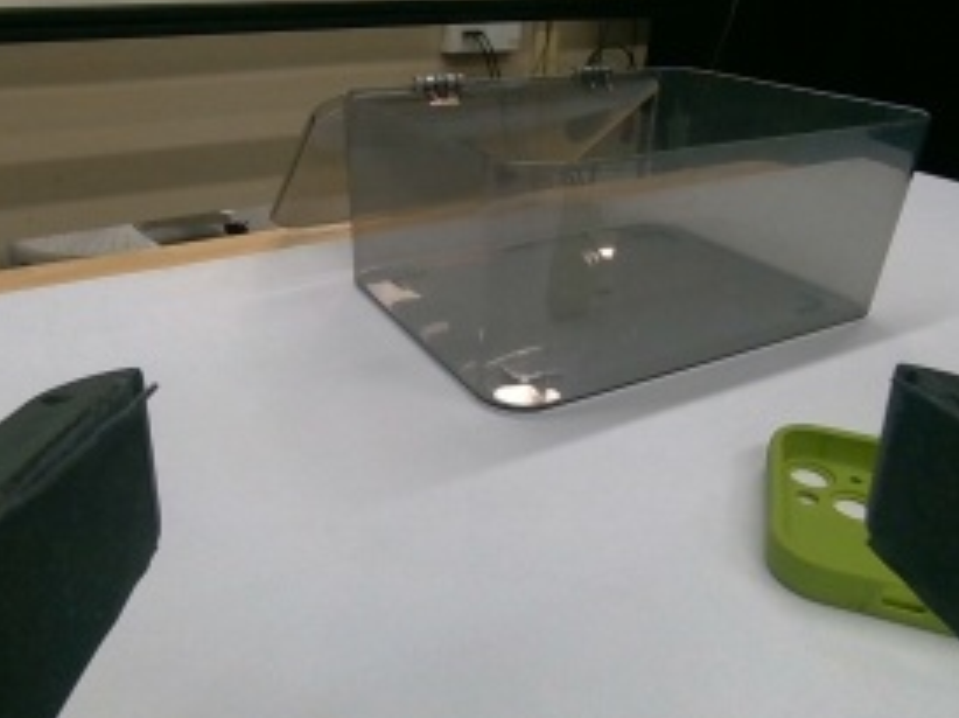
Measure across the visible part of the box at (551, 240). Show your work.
True size ≈ 25.4 cm
Opposite edges: (354, 249), (893, 225)
Size in pixels = √((893 - 354)² + (249 - 225)²) = 540 px
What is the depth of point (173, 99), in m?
1.366
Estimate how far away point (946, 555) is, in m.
0.080
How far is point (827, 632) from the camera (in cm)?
20.4
